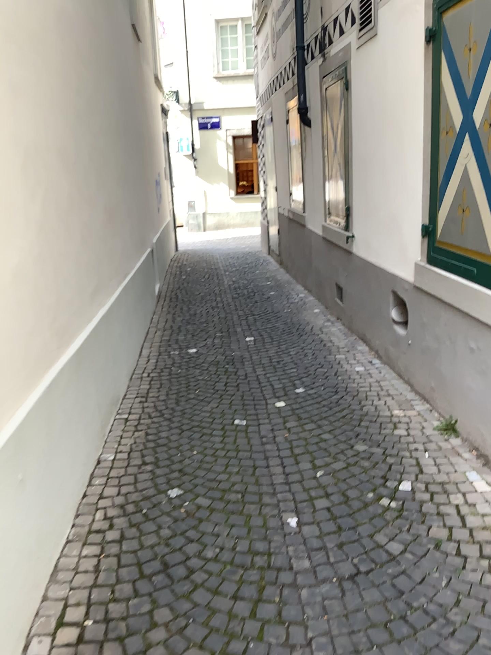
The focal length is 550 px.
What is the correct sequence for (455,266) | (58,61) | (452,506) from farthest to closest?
(455,266) > (58,61) > (452,506)

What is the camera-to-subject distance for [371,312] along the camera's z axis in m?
4.82

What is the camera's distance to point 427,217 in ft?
10.6

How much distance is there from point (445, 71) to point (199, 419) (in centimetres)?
252

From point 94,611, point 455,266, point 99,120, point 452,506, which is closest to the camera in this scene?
point 94,611

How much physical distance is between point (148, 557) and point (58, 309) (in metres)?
1.17

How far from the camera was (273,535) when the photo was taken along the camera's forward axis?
2.42 meters

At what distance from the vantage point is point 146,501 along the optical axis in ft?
8.77

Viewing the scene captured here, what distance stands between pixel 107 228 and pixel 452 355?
2.47m

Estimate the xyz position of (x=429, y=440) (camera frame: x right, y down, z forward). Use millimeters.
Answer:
(1057, 683, 3113)

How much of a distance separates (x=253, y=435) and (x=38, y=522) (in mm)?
1571

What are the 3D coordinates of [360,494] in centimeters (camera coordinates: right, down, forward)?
(57, 85, 269)

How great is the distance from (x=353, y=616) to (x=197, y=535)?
0.77 meters

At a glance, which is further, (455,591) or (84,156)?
(84,156)

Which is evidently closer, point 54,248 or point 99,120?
point 54,248

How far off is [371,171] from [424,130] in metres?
1.15

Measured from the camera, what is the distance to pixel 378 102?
162 inches

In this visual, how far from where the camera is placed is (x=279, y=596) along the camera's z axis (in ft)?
6.77

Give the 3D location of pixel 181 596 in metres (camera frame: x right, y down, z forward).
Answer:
(-0.24, 1.05, 2.07)

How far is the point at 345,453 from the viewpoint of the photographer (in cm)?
309

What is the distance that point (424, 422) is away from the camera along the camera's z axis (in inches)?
131

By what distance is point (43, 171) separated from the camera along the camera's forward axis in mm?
2418

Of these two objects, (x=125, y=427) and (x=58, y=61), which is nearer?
(x=58, y=61)
